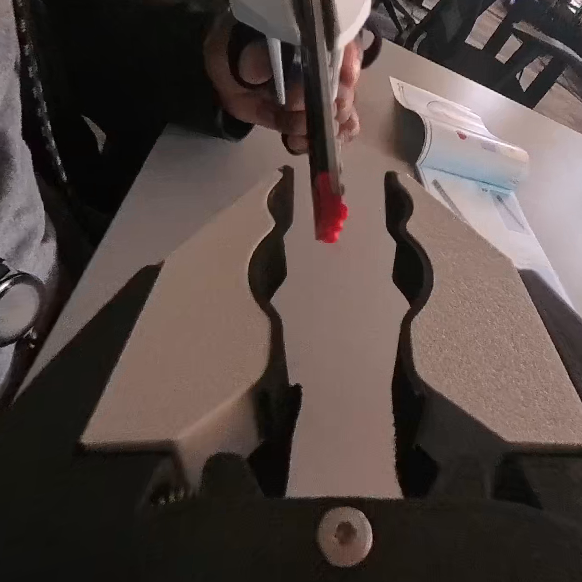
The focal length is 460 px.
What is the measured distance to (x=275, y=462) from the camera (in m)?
0.24

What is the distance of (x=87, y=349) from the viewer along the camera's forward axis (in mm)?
83

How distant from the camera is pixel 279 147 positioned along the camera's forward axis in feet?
1.24

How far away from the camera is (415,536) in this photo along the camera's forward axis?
54 millimetres

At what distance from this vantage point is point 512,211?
453 millimetres

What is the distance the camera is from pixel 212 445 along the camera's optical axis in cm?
7.1

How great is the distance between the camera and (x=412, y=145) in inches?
18.08

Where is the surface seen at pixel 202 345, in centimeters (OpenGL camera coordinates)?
(-1.4, -0.8, -8.2)

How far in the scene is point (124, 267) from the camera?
0.886 feet

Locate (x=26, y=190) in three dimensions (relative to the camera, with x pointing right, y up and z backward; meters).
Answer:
(-0.118, 0.048, -0.221)

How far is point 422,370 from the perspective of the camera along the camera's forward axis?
75 millimetres
